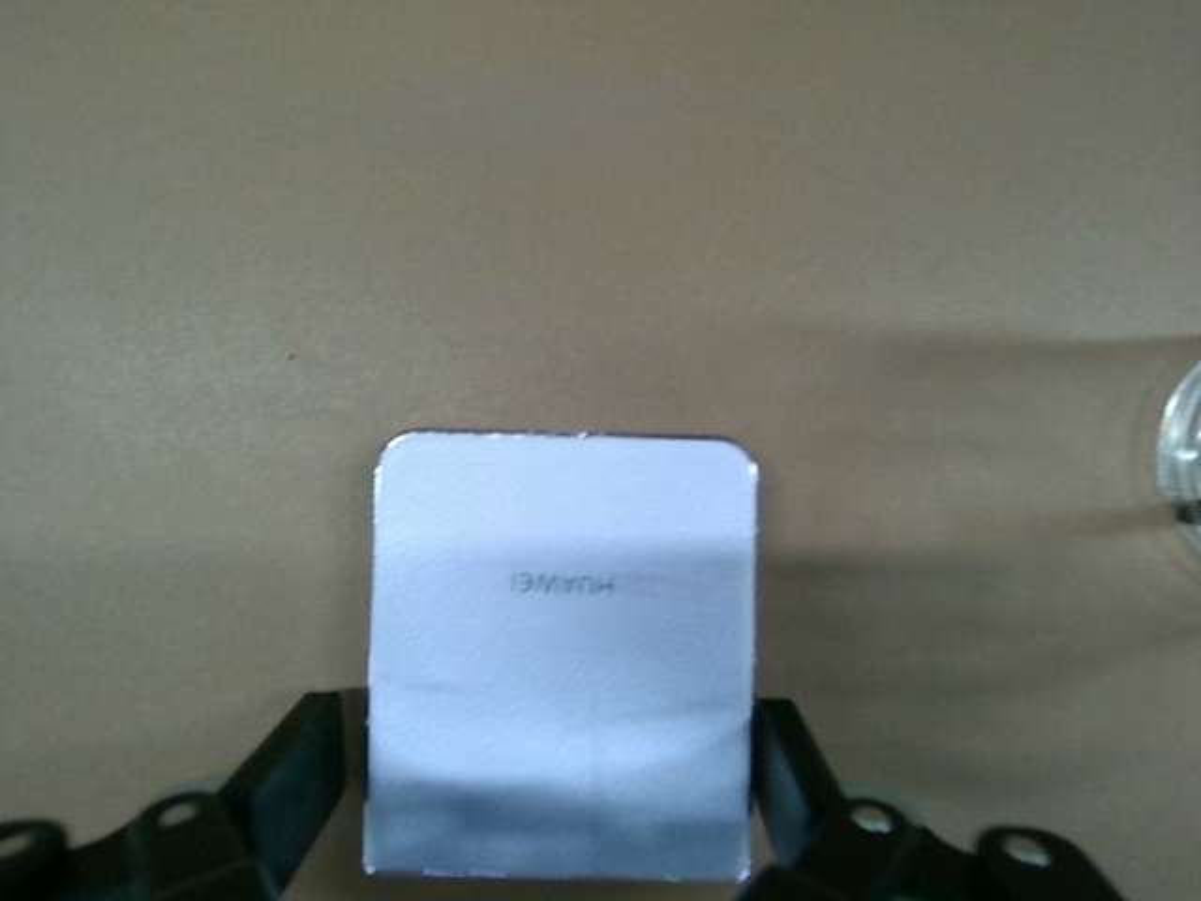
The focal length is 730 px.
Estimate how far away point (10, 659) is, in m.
0.148
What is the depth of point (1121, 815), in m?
0.160
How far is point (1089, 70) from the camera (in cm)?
17.2
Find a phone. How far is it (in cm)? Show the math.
Location: (560, 657)
Endpoints: (370, 652), (755, 661)
Size in pixels = sqrt((755 - 370)^2 + (661 - 652)^2) = 385 px
Real size ≈ 7.4 cm
Distance from the camera = focal length * real size / size in pixels = 730 * 7.4 / 385 = 14.0 cm
